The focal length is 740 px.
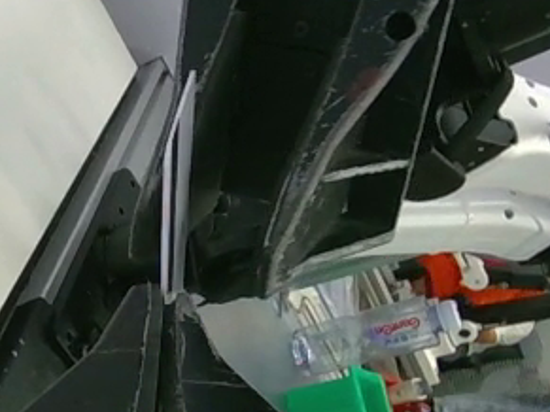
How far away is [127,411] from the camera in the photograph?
84 millimetres

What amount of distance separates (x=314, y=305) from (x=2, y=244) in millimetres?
606

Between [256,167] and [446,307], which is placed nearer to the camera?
[256,167]

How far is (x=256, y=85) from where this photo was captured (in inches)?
9.06

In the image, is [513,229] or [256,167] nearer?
[256,167]

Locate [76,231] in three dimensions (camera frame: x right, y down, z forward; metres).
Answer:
(-0.133, 0.017, 0.484)

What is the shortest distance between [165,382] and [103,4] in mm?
636

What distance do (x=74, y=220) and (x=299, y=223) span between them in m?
0.33

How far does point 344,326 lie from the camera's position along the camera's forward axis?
861 mm

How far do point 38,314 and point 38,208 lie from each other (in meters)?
0.08

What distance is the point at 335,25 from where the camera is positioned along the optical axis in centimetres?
22.1

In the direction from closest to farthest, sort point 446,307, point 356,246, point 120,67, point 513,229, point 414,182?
point 356,246, point 414,182, point 513,229, point 120,67, point 446,307

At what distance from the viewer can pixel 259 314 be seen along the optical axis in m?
0.80

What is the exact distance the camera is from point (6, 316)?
40.2 centimetres

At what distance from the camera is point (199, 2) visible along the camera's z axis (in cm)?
20.9

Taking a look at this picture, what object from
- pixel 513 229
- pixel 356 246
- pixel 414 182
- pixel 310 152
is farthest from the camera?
pixel 513 229

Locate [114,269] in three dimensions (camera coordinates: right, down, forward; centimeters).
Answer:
(-10.9, 4.3, 49.3)

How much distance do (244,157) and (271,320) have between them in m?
0.61

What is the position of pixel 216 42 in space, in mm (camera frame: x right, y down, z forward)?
(-16, -45, 203)

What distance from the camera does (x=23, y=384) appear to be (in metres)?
0.39

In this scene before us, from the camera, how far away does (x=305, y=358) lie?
861 mm

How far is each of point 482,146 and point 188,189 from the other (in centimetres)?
22.3

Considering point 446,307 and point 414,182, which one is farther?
point 446,307
